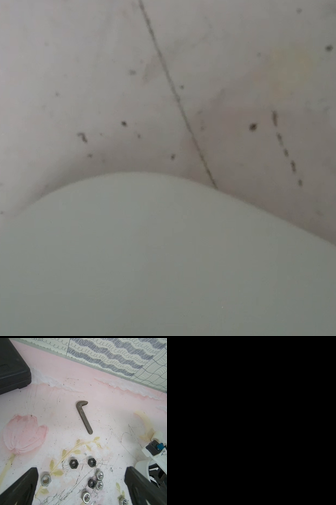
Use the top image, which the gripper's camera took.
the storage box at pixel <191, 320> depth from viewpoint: 0.06 metres.
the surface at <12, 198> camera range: 0.09 metres.
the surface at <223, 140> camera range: 0.09 metres.
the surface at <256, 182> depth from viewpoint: 0.09 metres.
